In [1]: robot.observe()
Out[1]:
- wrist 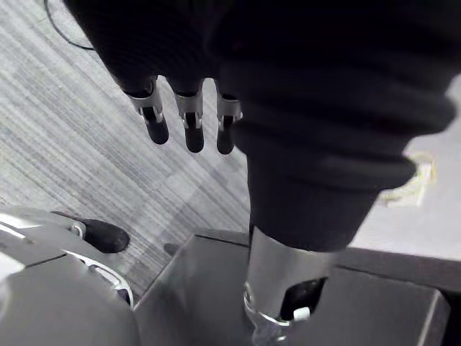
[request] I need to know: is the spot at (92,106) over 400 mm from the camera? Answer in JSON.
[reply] {"value": true}
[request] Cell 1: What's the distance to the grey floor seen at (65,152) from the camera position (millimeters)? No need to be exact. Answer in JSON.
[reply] {"value_mm": 508}
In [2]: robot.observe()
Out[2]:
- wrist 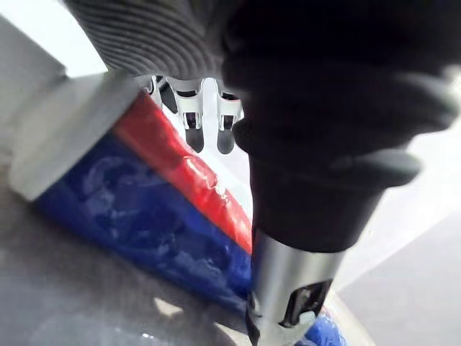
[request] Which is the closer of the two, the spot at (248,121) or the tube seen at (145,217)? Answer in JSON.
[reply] {"value": "spot at (248,121)"}
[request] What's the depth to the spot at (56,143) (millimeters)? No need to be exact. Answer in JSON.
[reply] {"value_mm": 67}
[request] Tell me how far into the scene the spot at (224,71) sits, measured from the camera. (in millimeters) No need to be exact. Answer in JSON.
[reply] {"value_mm": 61}
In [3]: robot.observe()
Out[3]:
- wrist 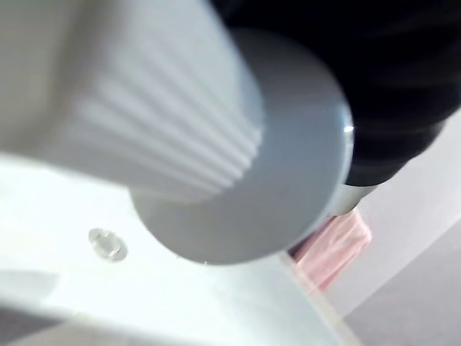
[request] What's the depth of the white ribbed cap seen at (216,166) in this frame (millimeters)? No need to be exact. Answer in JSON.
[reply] {"value_mm": 80}
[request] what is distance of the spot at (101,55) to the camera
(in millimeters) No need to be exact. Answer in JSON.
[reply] {"value_mm": 60}
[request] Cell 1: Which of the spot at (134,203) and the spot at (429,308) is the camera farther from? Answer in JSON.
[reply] {"value": "spot at (134,203)"}
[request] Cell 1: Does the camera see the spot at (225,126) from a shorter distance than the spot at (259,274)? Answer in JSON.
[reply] {"value": false}
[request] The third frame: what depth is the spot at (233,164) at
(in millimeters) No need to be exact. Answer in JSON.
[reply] {"value_mm": 84}
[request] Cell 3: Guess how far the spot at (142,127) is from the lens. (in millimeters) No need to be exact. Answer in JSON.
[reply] {"value_mm": 78}
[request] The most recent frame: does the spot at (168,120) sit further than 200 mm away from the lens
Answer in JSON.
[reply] {"value": false}
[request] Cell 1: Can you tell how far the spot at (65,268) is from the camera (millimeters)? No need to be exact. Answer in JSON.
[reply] {"value_mm": 166}
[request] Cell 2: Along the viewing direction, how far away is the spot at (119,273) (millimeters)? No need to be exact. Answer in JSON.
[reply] {"value_mm": 83}
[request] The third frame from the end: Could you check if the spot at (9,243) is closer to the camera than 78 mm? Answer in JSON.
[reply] {"value": false}
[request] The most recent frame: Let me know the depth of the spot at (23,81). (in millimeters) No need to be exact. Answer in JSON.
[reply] {"value_mm": 61}
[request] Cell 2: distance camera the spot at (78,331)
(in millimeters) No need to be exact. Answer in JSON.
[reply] {"value_mm": 50}
